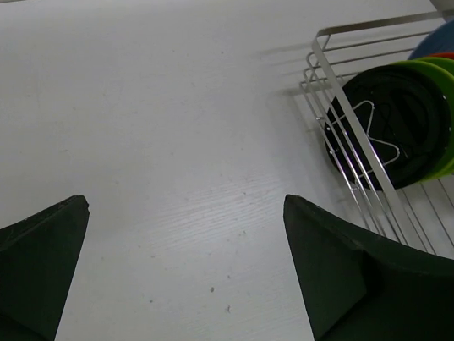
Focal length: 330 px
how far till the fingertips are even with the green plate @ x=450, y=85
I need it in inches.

8 inches

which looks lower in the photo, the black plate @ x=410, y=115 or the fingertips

The fingertips

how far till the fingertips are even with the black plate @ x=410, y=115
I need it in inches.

8 inches

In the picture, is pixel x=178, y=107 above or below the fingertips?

Above

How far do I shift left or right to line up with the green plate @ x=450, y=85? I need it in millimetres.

Right: 278 millimetres

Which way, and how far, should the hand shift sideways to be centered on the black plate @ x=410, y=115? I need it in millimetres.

Right: 249 millimetres

